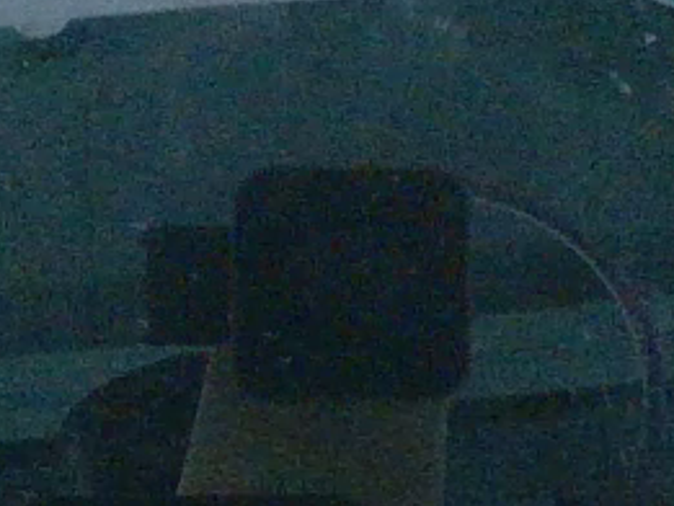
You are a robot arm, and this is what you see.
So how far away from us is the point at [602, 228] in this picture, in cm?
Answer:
Depth: 9.3 cm.
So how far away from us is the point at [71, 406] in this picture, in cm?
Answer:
Depth: 8.9 cm.
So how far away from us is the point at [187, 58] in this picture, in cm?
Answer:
Depth: 9.1 cm.
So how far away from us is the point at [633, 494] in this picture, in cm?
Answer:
Depth: 9.2 cm.
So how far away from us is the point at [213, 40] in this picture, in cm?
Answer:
Depth: 9.1 cm.
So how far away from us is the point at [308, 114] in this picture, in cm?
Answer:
Depth: 9.1 cm.
